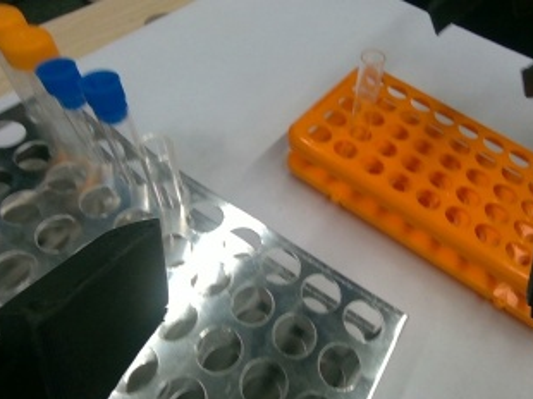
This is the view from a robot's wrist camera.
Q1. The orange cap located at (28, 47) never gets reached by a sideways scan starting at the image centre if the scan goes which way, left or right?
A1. Right

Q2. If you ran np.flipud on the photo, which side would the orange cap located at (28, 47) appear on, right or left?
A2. Left

